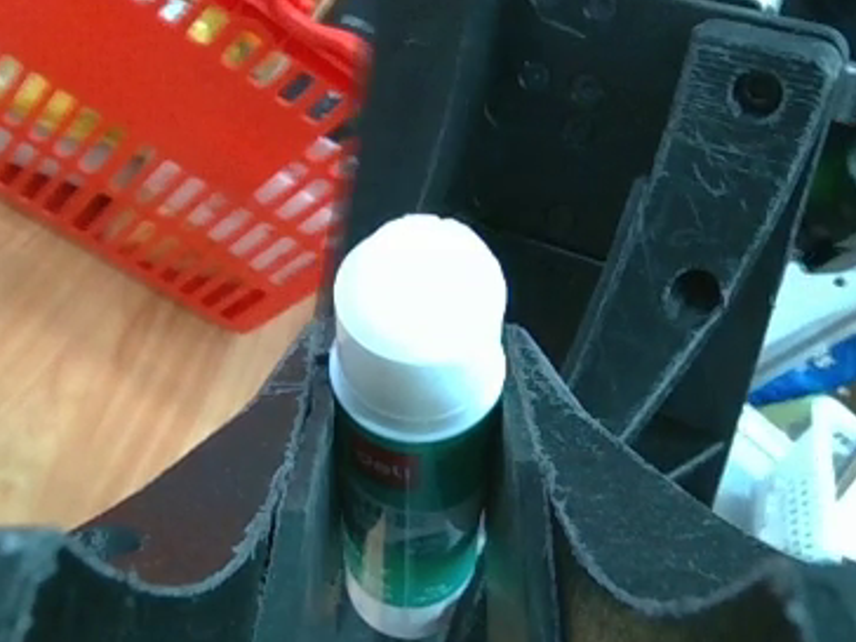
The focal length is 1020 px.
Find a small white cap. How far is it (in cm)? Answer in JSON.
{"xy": [419, 283], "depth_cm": 10.1}
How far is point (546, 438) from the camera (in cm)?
10.0
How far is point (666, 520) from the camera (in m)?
0.081
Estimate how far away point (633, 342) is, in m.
0.157
